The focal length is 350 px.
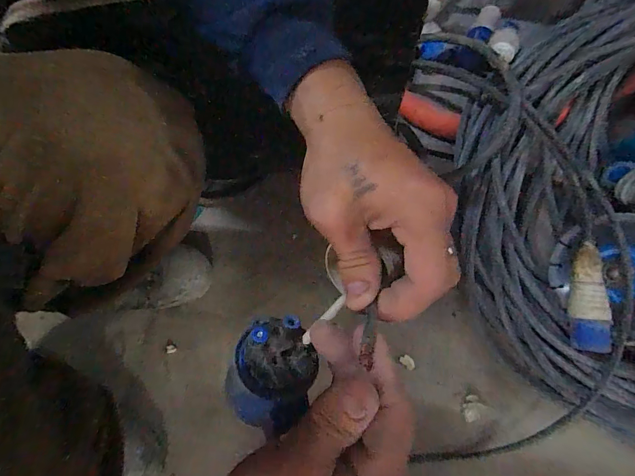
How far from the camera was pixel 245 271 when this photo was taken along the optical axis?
0.608 meters

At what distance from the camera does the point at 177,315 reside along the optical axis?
22.87 inches

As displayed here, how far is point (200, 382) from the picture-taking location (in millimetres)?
548

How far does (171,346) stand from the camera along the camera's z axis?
0.557 meters

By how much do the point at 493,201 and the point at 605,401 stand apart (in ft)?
1.006

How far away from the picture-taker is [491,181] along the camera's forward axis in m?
0.511

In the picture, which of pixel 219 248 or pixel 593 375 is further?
pixel 219 248

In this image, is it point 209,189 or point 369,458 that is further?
point 209,189

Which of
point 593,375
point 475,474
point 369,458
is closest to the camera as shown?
point 369,458

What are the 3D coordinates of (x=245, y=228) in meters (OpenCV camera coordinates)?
(-0.124, -0.016, 0.610)

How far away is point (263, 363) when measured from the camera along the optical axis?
19.2cm

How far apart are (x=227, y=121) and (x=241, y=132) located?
26mm

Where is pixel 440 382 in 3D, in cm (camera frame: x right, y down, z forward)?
(18.8, 22.1, 54.3)

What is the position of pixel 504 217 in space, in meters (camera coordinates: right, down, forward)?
(0.272, -0.031, 0.516)

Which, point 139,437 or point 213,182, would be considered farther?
point 213,182

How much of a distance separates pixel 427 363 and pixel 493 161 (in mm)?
319

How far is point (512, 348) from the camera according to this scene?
0.533 metres

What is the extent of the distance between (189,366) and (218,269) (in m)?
0.160

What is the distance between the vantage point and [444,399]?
0.533 meters

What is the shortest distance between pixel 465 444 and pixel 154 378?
47.1 cm

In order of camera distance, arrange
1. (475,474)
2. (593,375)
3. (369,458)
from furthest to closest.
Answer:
(475,474)
(593,375)
(369,458)

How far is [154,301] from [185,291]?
0.047 metres

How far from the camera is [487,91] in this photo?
530mm
